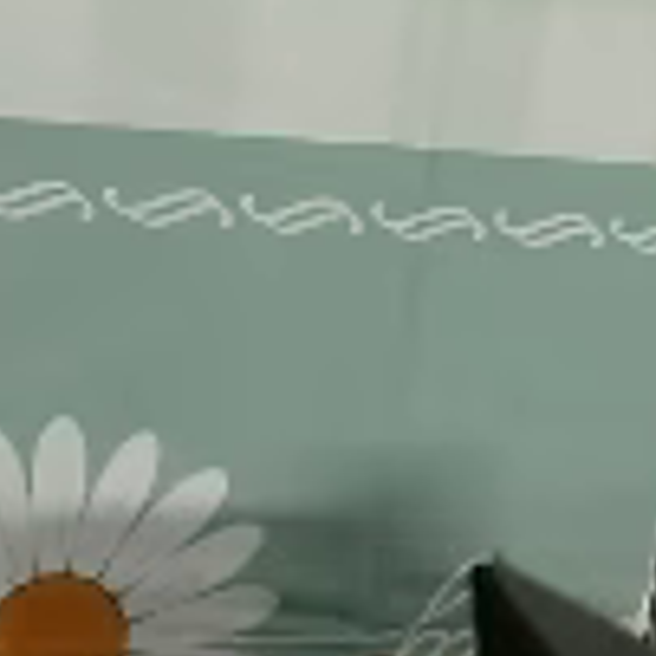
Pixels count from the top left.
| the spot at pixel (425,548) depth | 42 cm |
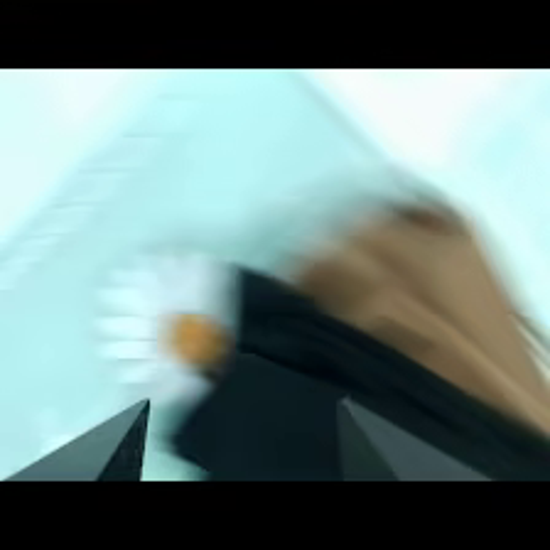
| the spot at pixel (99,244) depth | 40 cm |
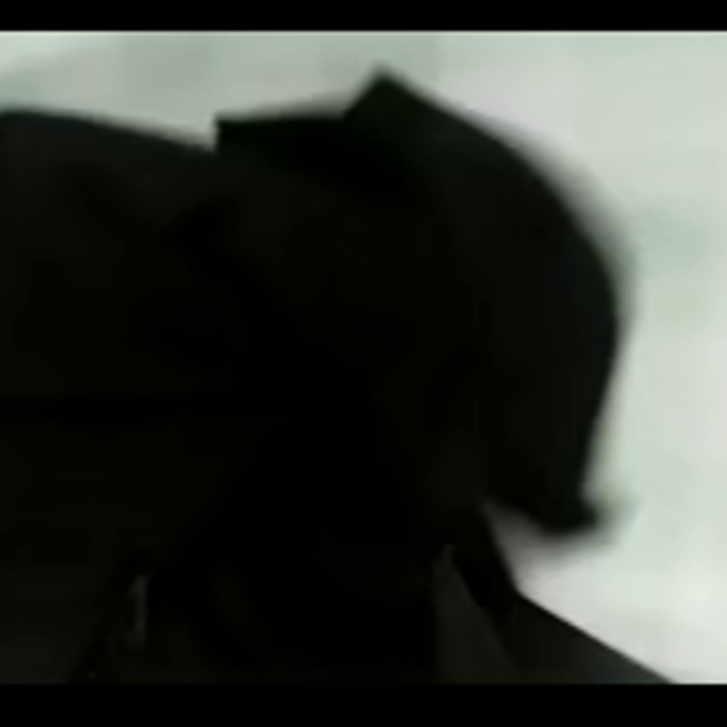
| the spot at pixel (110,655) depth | 16 cm |
